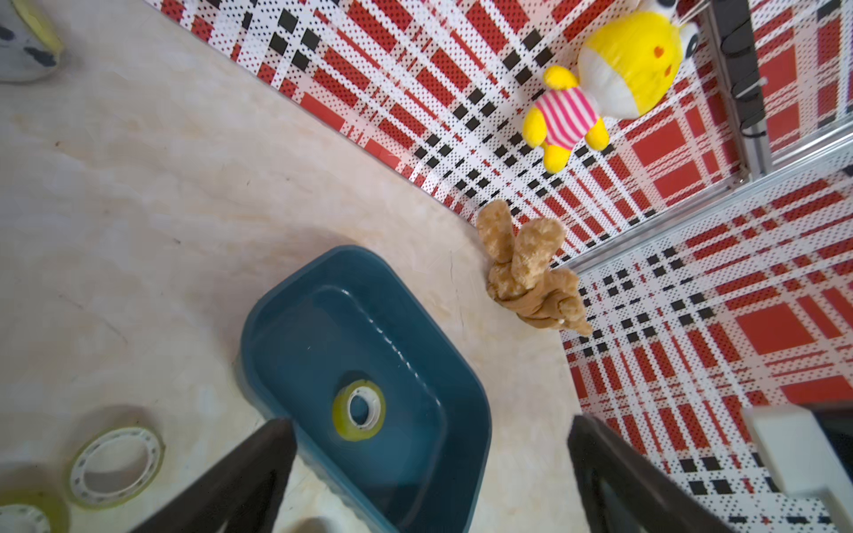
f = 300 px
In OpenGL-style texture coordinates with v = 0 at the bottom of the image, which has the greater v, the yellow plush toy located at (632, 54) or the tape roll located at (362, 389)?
The yellow plush toy.
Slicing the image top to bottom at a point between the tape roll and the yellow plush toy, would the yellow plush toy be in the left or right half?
Right.
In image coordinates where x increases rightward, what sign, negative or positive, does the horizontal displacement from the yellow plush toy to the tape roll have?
Negative.
